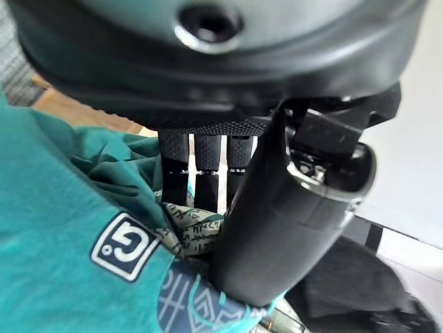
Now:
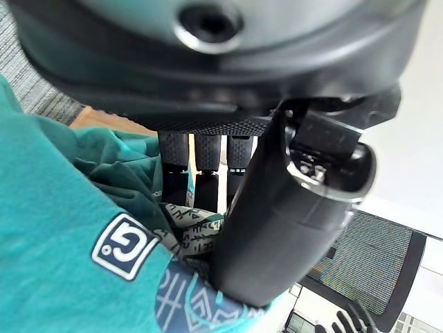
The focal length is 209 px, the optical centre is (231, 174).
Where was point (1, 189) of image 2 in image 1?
out of view
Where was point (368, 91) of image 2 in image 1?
on the gripper
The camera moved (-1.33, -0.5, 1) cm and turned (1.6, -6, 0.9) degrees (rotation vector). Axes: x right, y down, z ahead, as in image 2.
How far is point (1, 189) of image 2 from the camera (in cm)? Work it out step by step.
In image 1: out of view, so can't triangulate
Depth ≈ 8.4 cm
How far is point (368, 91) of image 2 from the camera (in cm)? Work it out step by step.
In image 1: it moves with the camera, so can't triangulate
Depth ≈ 6.0 cm
